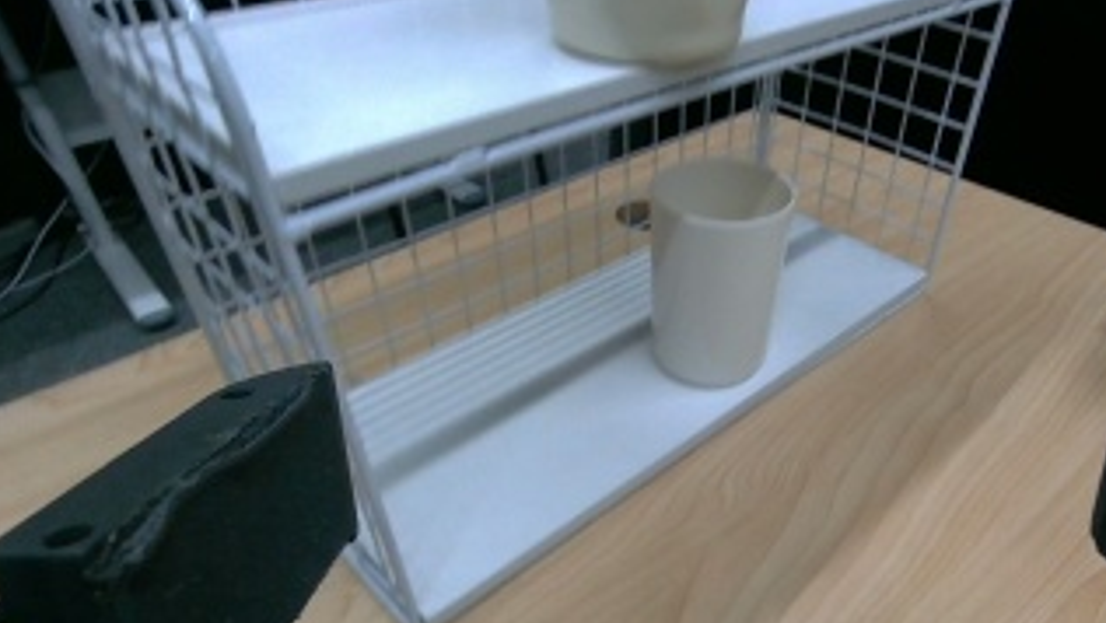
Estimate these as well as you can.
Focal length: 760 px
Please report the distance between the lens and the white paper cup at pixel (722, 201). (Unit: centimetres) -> 40.6
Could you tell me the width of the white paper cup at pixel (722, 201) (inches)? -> 2.5
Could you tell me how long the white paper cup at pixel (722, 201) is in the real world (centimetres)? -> 11.9
